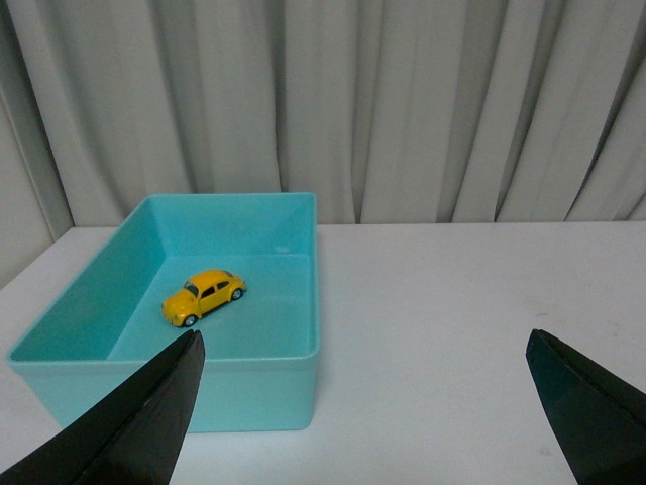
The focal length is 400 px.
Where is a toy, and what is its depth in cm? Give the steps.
Position in the image: (212, 288)
Edges: (164, 316), (235, 276)
Span in the image = √((235 − 164)² + (316 − 276)²) = 81 px
Real span ≈ 9.2 cm
Depth = focal length × real span ÷ span in the image = 400 × 9.2 ÷ 81 = 45.4 cm
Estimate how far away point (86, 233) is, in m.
0.695
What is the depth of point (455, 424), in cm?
36.8
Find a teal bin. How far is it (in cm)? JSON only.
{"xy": [84, 348], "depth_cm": 39.8}
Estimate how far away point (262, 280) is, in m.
0.550
